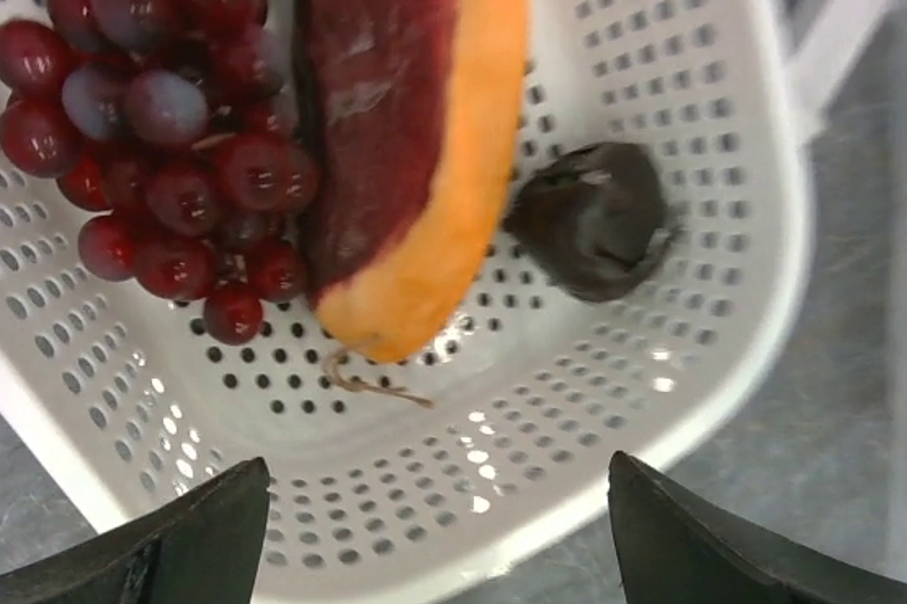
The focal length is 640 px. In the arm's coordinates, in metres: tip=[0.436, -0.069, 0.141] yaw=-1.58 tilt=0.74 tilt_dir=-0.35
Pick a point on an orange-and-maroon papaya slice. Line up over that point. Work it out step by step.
Orange-and-maroon papaya slice: pixel (402, 147)
Where the gripper would land: (357, 388)
Error right in the picture ≈ 0.014 m
Error up in the picture ≈ 0.089 m
Picture right, in the arm's axes = (cos(yaw), sin(yaw)) = (cos(-1.58), sin(-1.58)) = (-0.009, -1.000)
Picture up, in the arm's axes = (-sin(yaw), cos(yaw)) = (1.000, -0.009)
Move = error right * picture right + error up * picture up = 0.014 * (-0.009, -1.000) + 0.089 * (1.000, -0.009) = (0.089, -0.015) m
New position = tip + move = (0.436, -0.069) + (0.089, -0.015) = (0.525, -0.084) m
Distance to move = sqrt(0.089^2 + (-0.015)^2) = 0.090 m
Already lined up (within 0.02 m)? 0.090 >= 0.02, so no
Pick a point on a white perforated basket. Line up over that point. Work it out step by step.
White perforated basket: pixel (566, 523)
Where the gripper would land: (357, 388)
Error right in the picture ≈ 0.055 m
Error up in the picture ≈ -0.035 m
Picture right, in the arm's axes = (cos(yaw), sin(yaw)) = (cos(-1.58), sin(-1.58)) = (-0.009, -1.000)
Picture up, in the arm's axes = (-sin(yaw), cos(yaw)) = (1.000, -0.009)
Move = error right * picture right + error up * picture up = 0.055 * (-0.009, -1.000) + (-0.035) * (1.000, -0.009) = (-0.035, -0.055) m
New position = tip + move = (0.436, -0.069) + (-0.035, -0.055) = (0.401, -0.124) m
Distance to move = sqrt((-0.035)^2 + (-0.055)^2) = 0.065 m
Already lined up (within 0.02 m)? 0.065 >= 0.02, so no
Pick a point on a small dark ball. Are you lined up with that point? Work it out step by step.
Small dark ball: pixel (590, 217)
Where the gripper would land: (357, 388)
Error right in the picture ≈ 0.075 m
Error up in the picture ≈ 0.065 m
Picture right, in the arm's axes = (cos(yaw), sin(yaw)) = (cos(-1.58), sin(-1.58)) = (-0.009, -1.000)
Picture up, in the arm's axes = (-sin(yaw), cos(yaw)) = (1.000, -0.009)
Move = error right * picture right + error up * picture up = 0.075 * (-0.009, -1.000) + 0.065 * (1.000, -0.009) = (0.064, -0.076) m
New position = tip + move = (0.436, -0.069) + (0.064, -0.076) = (0.500, -0.145) m
Distance to move = sqrt(0.064^2 + (-0.076)^2) = 0.099 m
Lined up (within 0.02 m)? 0.099 >= 0.02, so no
